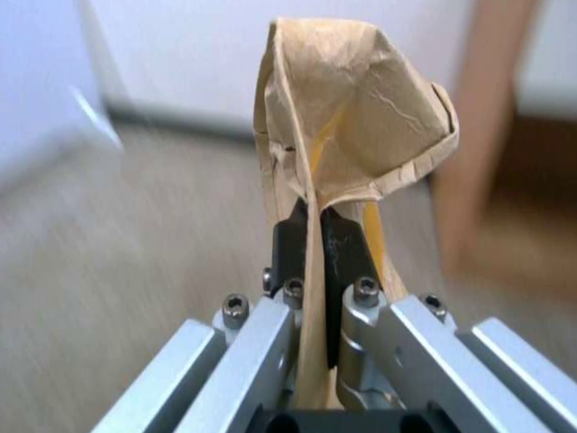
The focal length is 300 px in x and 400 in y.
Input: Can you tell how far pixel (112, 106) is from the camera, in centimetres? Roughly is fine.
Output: 108 centimetres
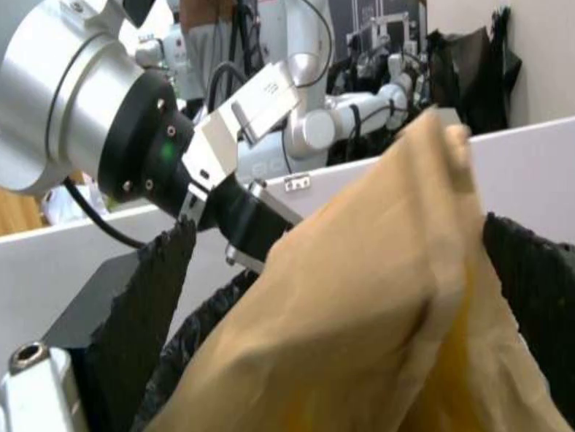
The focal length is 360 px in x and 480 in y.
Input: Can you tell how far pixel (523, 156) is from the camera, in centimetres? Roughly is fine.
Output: 65 centimetres
